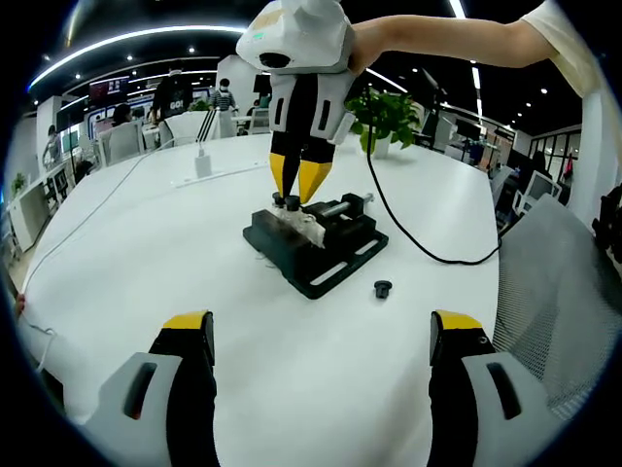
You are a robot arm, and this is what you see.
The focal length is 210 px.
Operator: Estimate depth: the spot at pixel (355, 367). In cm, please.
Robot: 13.1 centimeters
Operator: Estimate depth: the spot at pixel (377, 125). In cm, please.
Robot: 68.1 centimeters
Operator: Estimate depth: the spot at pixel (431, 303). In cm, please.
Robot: 19.0 centimeters
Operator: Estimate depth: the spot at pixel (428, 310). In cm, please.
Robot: 18.0 centimeters
